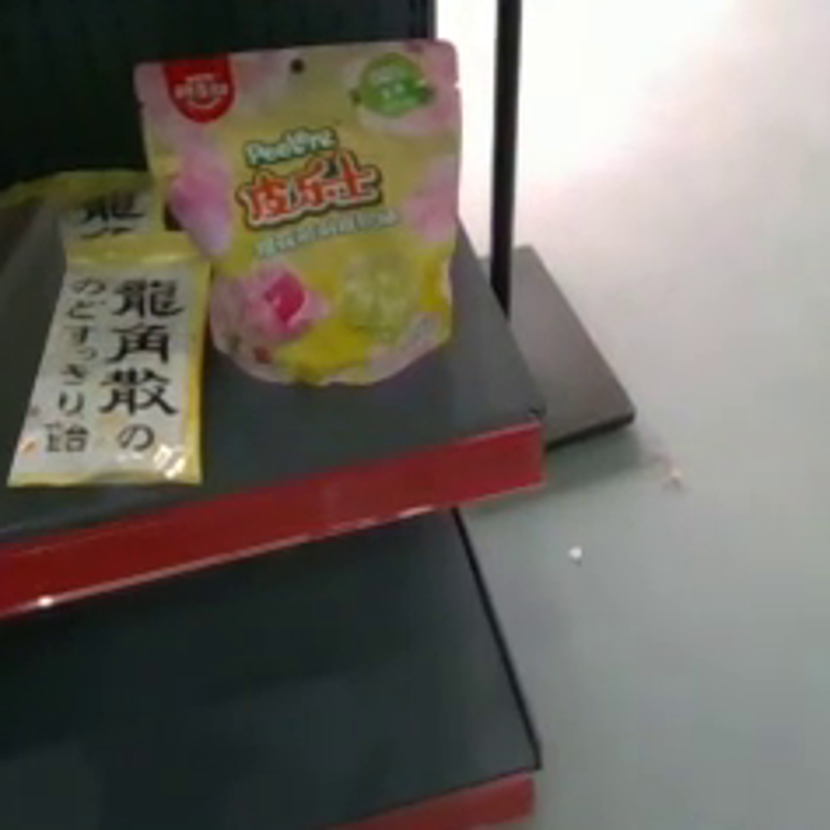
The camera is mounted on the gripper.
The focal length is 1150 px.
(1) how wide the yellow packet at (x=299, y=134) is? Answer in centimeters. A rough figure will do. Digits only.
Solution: 16
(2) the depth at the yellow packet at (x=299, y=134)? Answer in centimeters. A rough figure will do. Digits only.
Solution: 62
